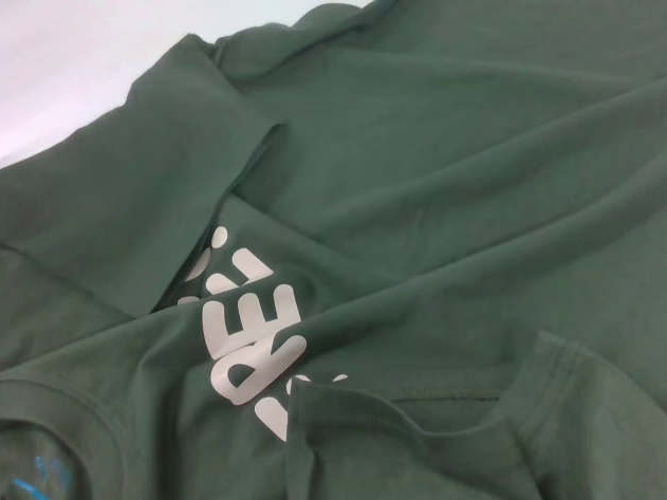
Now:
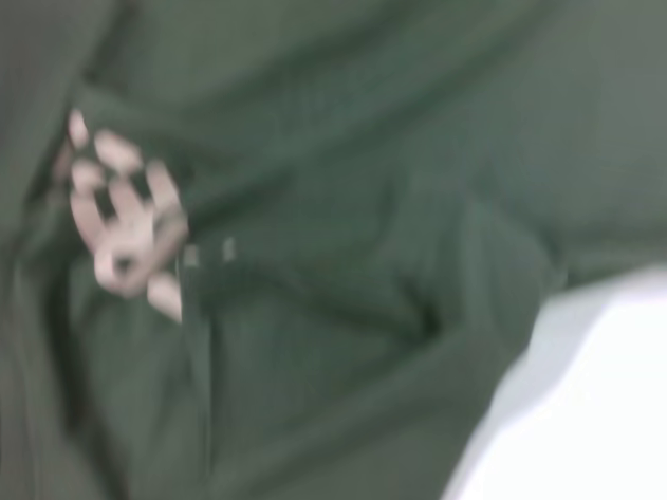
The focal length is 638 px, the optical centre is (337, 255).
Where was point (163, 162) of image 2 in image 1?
[291, 286]
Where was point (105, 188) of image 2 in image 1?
[234, 301]
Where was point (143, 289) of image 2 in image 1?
[253, 404]
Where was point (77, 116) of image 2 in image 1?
[221, 232]
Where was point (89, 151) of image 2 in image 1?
[226, 265]
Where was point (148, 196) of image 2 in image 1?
[273, 314]
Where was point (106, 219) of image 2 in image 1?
[231, 330]
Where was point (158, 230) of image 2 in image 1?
[276, 347]
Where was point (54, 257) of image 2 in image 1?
[176, 359]
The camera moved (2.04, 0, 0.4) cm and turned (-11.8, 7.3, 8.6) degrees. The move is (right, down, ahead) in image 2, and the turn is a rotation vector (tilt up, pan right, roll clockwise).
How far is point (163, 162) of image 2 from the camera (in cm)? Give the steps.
Match in image 1: (291, 286)
Lens distortion: small
Corrected for the turn = (291, 286) rotated by (11.8, -7.3, -8.6) degrees = (202, 166)
Parallax in x = 202 - 163 = 39 px
Pixels from centre = 202 - 337 = -135 px
Depth = (focal length * move right - pixels from centre * move ahead) / parallax = (638 * 2.04 - (-135) * 0.4) / 39 = (1301.52 - (-54)) / 39 = 1355.52 / 39 = 34.8 cm
